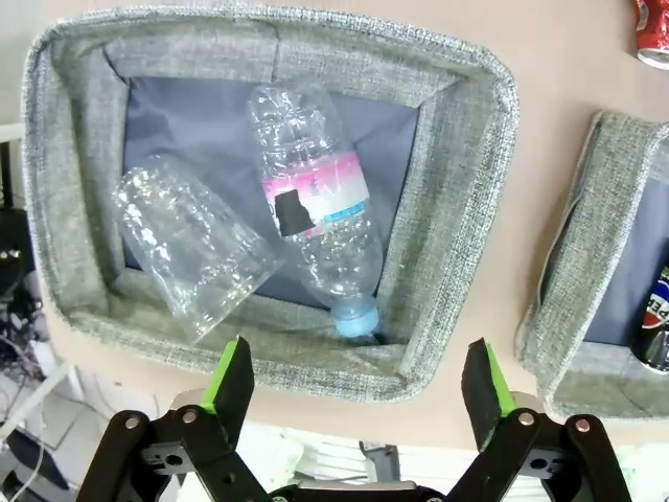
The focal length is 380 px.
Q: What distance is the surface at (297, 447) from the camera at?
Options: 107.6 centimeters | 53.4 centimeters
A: 53.4 centimeters
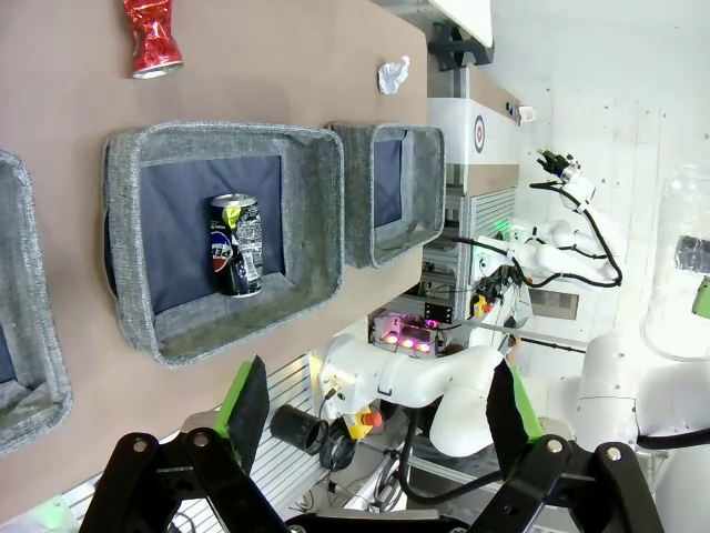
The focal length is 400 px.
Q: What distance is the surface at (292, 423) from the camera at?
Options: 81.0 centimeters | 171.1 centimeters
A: 81.0 centimeters
